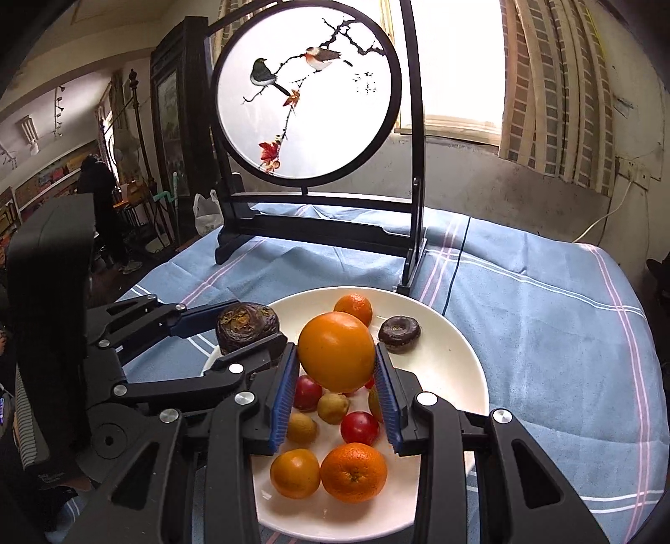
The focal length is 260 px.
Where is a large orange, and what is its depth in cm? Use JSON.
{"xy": [337, 352], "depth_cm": 10.5}
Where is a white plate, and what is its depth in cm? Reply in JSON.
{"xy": [452, 360], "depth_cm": 21.9}
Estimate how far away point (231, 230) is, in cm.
46.5
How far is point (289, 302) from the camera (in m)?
0.292
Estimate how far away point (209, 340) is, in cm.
29.4
